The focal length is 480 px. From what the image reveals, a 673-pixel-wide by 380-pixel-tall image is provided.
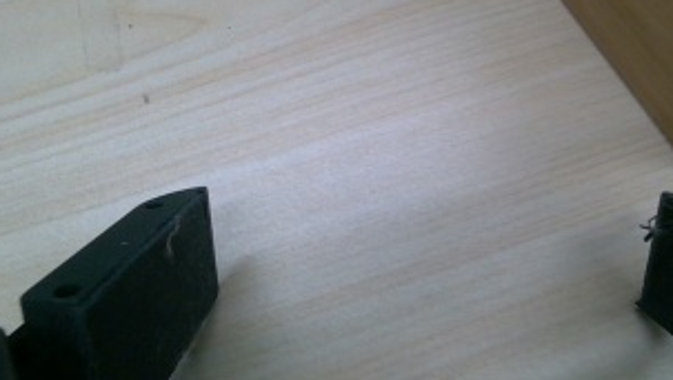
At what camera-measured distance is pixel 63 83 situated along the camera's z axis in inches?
5.20

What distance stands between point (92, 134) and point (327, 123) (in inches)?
2.26

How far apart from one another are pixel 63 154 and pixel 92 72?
1.00 inches

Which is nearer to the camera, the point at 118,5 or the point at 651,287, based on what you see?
the point at 651,287

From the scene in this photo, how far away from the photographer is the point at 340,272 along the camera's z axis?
101mm

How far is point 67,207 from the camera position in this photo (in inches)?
4.50

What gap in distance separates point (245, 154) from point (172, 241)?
4.4 cm

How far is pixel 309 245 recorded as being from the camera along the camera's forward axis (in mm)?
104

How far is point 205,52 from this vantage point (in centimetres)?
13.3

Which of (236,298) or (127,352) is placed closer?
(127,352)

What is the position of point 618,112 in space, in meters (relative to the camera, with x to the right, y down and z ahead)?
(0.069, -0.019, 0.112)

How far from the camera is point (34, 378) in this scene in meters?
0.061

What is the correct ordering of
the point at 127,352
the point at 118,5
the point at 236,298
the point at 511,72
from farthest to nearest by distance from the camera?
the point at 118,5 > the point at 511,72 > the point at 236,298 > the point at 127,352

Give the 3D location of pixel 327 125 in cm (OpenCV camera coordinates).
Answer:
(-0.2, -1.6, 11.8)

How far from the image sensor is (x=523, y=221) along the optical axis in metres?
0.101

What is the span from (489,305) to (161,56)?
10.5 centimetres

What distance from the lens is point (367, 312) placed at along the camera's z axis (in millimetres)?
96

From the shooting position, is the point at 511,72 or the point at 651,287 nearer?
the point at 651,287

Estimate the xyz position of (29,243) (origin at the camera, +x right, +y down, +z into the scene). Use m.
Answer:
(-0.066, 0.012, 0.111)

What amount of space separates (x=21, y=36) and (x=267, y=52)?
6.9 centimetres

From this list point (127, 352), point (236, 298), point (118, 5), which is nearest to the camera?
point (127, 352)

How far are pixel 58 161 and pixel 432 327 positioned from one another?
95 millimetres

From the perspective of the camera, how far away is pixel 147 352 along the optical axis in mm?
71
